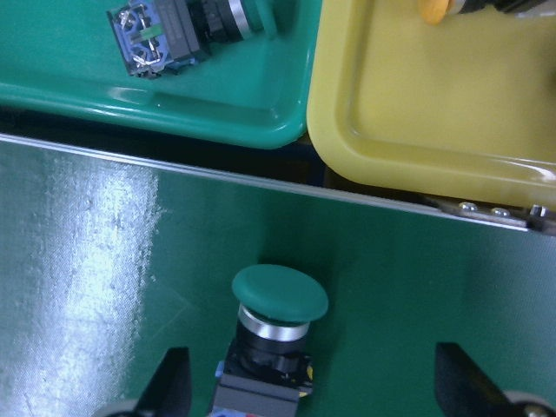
Q1. Report the longest visible dimension of the mushroom-capped green push-button.
A1. 1.6 inches

